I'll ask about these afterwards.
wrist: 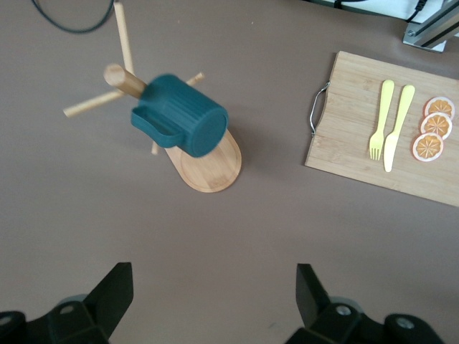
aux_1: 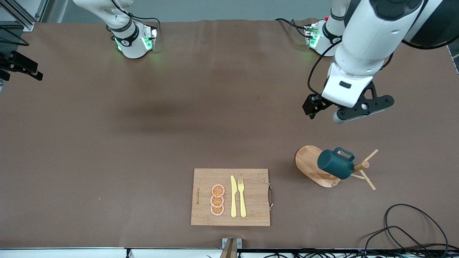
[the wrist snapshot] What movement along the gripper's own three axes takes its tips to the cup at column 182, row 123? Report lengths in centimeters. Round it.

left 5 cm, then up 11 cm, then forward 18 cm

